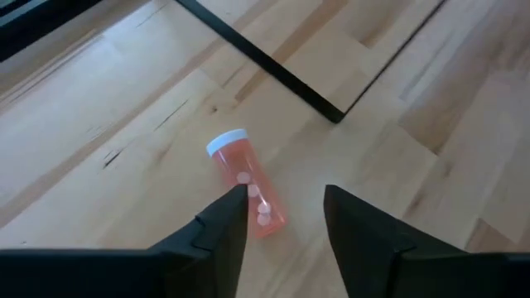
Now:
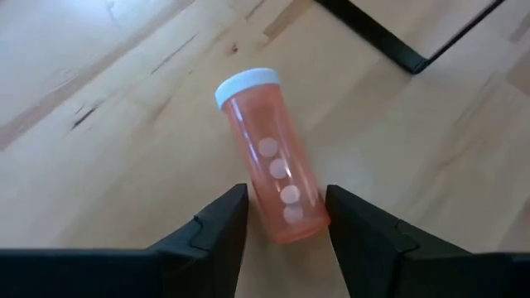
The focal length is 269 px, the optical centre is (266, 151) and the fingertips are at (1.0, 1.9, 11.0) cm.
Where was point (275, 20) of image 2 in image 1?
[242, 88]
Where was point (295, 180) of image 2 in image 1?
[264, 198]
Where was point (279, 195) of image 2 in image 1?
[255, 207]
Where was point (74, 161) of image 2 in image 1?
[106, 190]
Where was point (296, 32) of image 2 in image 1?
[257, 97]
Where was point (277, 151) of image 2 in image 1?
[250, 179]
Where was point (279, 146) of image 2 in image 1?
[251, 177]
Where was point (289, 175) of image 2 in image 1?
[260, 195]
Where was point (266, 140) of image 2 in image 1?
[241, 173]
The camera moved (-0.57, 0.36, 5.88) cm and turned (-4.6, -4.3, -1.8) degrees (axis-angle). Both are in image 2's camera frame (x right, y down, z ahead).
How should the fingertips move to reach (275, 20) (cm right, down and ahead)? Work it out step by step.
Match in image 1: (242, 88)
Lens distortion: small
Corrected for the turn = (242, 88) rotated by (4.6, 4.3, 1.8) degrees = (264, 65)
Disparity in y = 65 - 20 = 45 px
Pixels from centre = 65 - 151 = -86 px
Depth = (focal length * move down - pixels from centre * move ahead) / disparity = (269 * 0.36 - (-86) * 5.88) / 45 = (96.84 - (-505.68)) / 45 = 602.52 / 45 = 13.4 cm
Right of the camera = (x - centre x) * depth / focal length = (275 - 266) * 13.4 / 269 = 0.4 cm
Down from the camera = (y - centre y) * depth / focal length = (20 - 151) * 13.4 / 269 = -6.5 cm
Offset = (right, down, depth) - fingertips = (0.4, -6.5, 13.4) - (1.0, 1.9, 11.0) = (-0.6, -8.4, 2.4) cm
Between the fingers? no
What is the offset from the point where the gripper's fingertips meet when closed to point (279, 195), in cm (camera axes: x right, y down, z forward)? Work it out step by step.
Match in image 1: (255, 207)
Lens distortion: small
Corrected for the turn = (255, 207) rotated by (4.6, 4.3, 1.8) degrees = (274, 185)
Disparity in y = 185 - 195 = -10 px
Pixels from centre = 185 - 151 = 34 px
Depth = (focal length * move down - pixels from centre * move ahead) / disparity = (269 * 0.36 - 34 * 5.88) / (-10) = (96.84 - 199.92) / (-10) = -103.08 / (-10) = 10.3 cm
Right of the camera = (x - centre x) * depth / focal length = (279 - 266) * 10.3 / 269 = 0.5 cm
Down from the camera = (y - centre y) * depth / focal length = (195 - 151) * 10.3 / 269 = 1.7 cm
Offset = (right, down, depth) - fingertips = (0.5, 1.7, 10.3) - (1.0, 1.9, 11.0) = (-0.5, -0.2, -0.7) cm
Between the fingers? yes
